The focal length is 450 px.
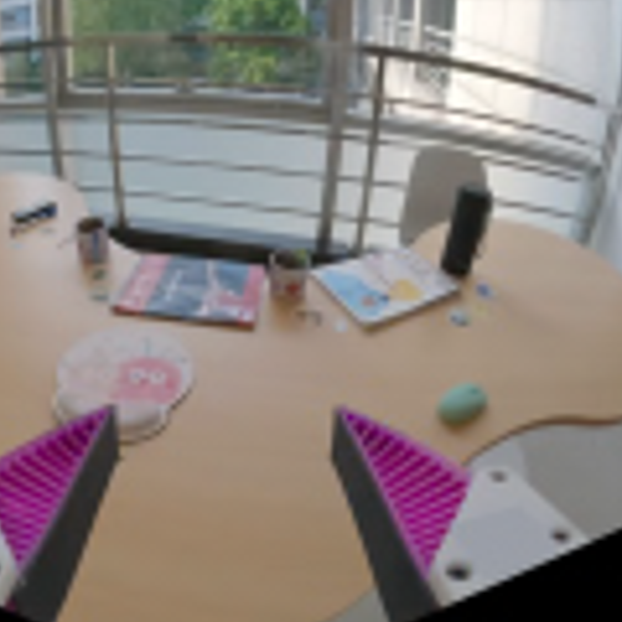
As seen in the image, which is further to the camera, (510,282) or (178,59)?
(178,59)

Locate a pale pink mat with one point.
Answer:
[422,458]

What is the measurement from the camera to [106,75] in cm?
187.8

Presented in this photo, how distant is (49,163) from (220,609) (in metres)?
2.583

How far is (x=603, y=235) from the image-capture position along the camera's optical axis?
208.0 cm

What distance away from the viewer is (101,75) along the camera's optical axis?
1935 millimetres

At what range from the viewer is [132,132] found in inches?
81.68

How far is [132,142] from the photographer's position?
2.109m

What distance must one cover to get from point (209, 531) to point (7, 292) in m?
0.665

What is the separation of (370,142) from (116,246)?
1404 millimetres

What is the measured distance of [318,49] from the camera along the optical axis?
179.0 centimetres

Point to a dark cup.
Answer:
(90, 241)

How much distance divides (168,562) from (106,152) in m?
2.233

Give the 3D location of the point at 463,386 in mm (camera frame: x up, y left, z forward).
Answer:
(-128, -256, 717)

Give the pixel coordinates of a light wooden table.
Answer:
[225,526]

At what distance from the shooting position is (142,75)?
6.276ft

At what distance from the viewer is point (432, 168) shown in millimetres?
1657

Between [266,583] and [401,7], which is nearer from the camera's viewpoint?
[266,583]

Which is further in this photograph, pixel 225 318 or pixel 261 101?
pixel 261 101

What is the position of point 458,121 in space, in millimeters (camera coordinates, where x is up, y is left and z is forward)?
(905, -779, 2056)
